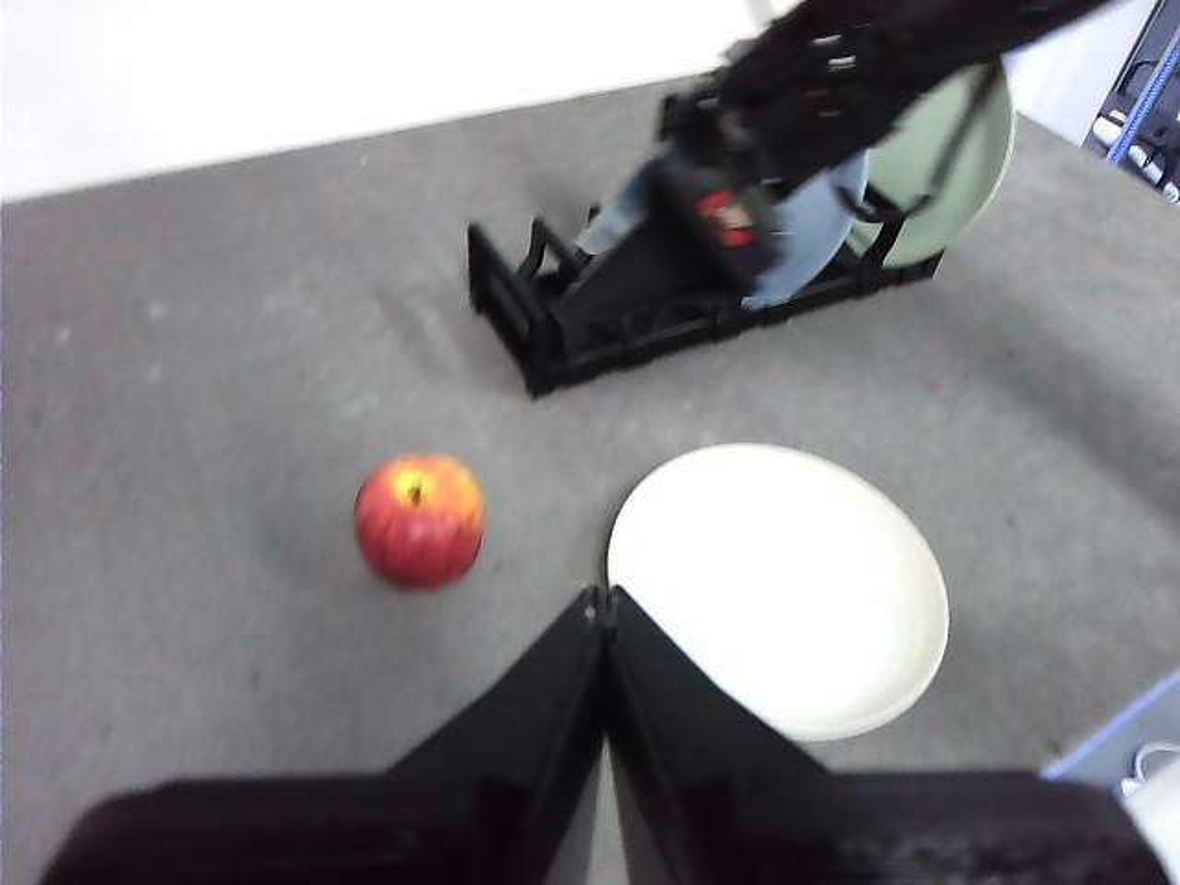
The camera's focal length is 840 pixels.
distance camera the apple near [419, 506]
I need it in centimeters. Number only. 45.6
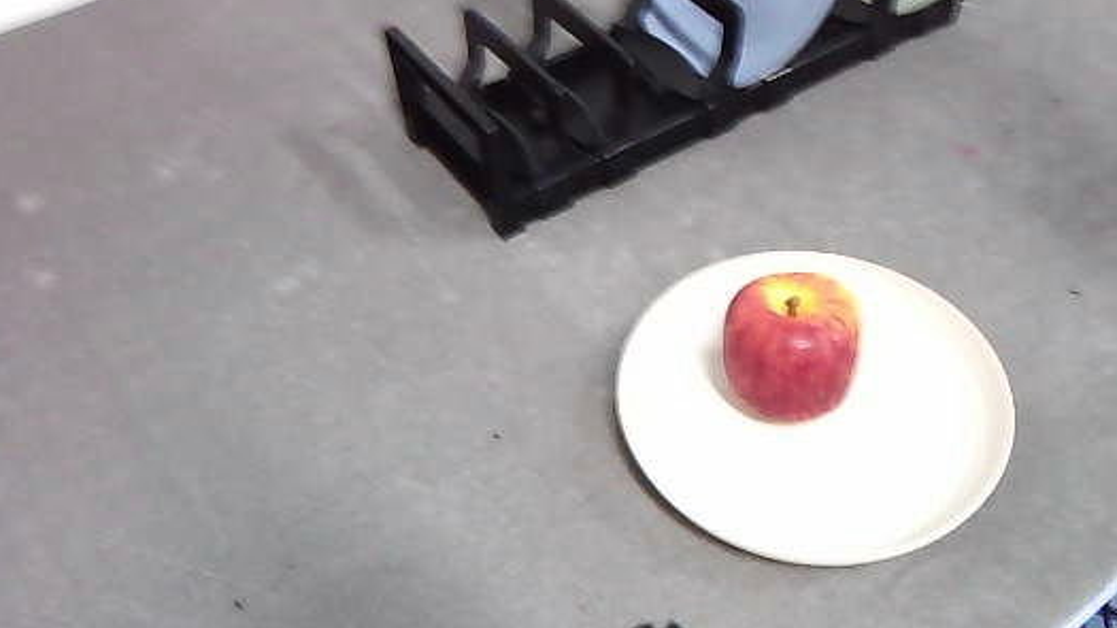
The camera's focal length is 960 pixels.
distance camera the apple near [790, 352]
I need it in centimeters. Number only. 46.9
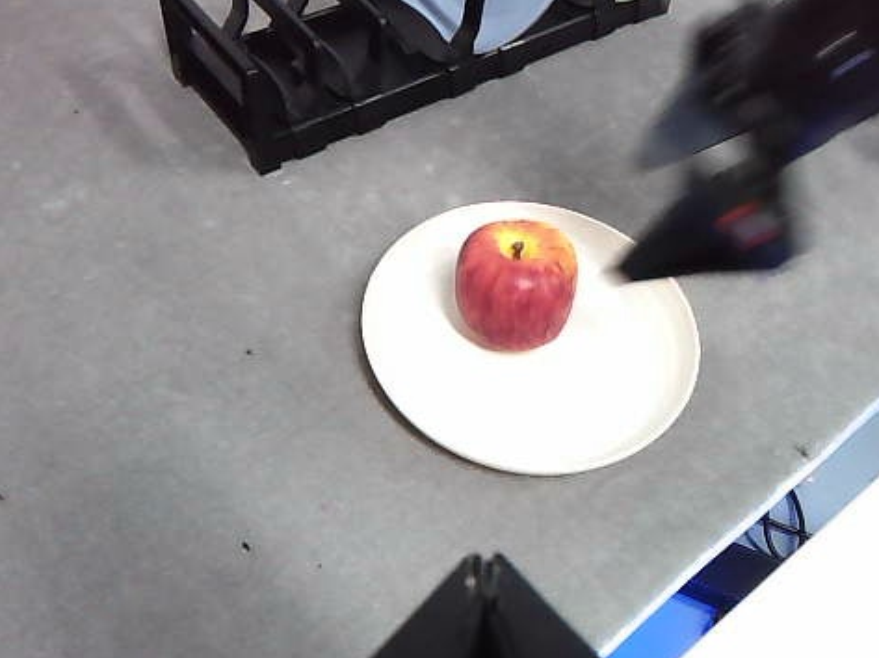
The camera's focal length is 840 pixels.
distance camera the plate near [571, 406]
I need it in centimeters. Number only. 48.9
